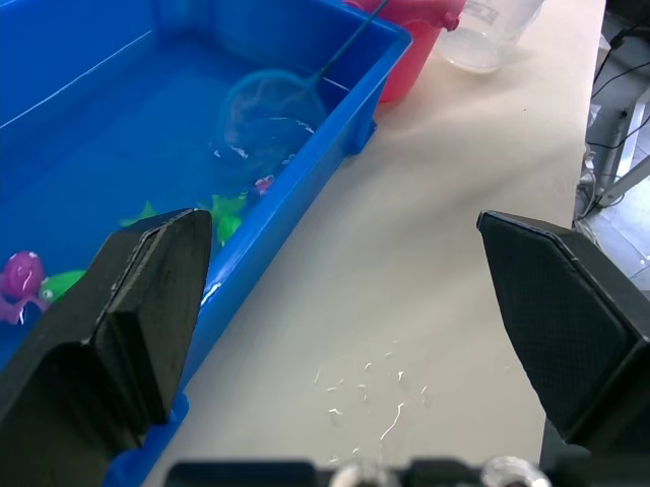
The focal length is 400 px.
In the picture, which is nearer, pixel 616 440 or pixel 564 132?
pixel 616 440

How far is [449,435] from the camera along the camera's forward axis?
0.21 metres

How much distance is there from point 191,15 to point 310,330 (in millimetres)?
244

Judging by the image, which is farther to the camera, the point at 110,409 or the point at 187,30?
the point at 187,30

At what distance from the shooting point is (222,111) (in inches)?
10.51

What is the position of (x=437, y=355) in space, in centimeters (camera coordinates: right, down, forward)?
(6.7, 6.7, 23.3)

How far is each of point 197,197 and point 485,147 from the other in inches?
9.66

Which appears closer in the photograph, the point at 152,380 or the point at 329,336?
the point at 152,380

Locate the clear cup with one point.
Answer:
[489,29]

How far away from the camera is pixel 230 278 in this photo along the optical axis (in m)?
0.15

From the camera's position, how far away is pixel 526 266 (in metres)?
0.08

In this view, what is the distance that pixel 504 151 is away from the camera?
0.34 meters

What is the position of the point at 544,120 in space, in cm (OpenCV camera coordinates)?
(21.3, -11.6, 37.7)

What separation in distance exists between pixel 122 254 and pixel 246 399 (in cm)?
15.7

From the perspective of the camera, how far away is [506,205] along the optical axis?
0.31m

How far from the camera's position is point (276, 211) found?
0.17 m

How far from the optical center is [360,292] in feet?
0.81

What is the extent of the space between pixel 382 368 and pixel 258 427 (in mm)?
74
